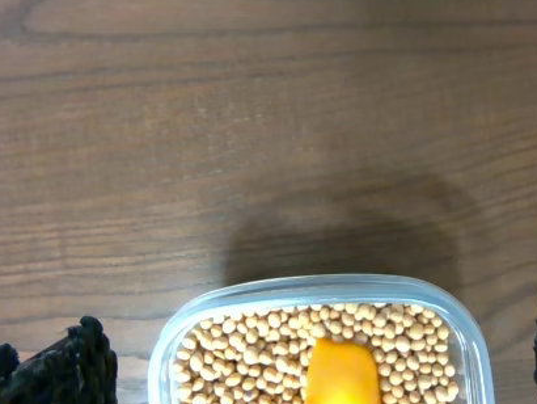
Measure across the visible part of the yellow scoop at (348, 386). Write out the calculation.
Physical size ≈ 3.3 cm
Endpoints: (308, 386), (377, 386)
Apparent size = 377 - 308 = 69 px
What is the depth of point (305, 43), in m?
0.264
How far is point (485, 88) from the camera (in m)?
0.258
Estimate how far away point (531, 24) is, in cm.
25.5
